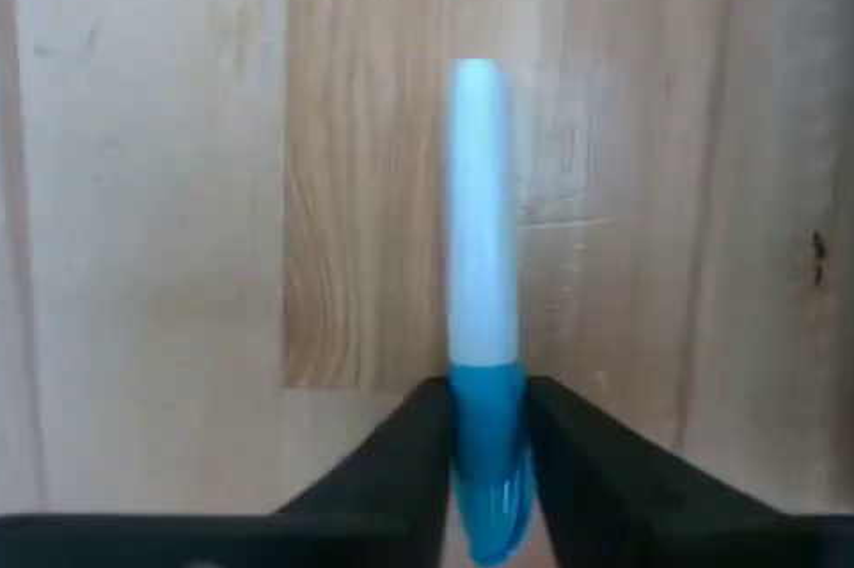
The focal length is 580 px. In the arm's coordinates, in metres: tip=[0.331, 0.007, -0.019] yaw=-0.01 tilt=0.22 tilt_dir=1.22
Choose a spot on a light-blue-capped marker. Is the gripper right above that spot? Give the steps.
Light-blue-capped marker: pixel (485, 373)
Going straight down, the gripper lands at: (488, 392)
Offset right in the picture ≈ -0.003 m
Offset up in the picture ≈ 0.009 m
Picture right, in the arm's axes = (cos(yaw), sin(yaw)) = (cos(-0.01), sin(-0.01)) = (1.000, -0.010)
Picture up, in the arm's axes = (-sin(yaw), cos(yaw)) = (0.010, 1.000)
Move = offset right × picture right + offset up × picture up = -0.003 × (1.000, -0.010) + 0.009 × (0.010, 1.000) = (-0.003, 0.009) m
Goal = tip + move = (0.331, 0.007) + (-0.003, 0.009) = (0.328, 0.016) m
Length of the move = √((-0.003)² + 0.009²) = 0.009 m
Lined up (within 0.02 m)? 0.009 < 0.02, so yes
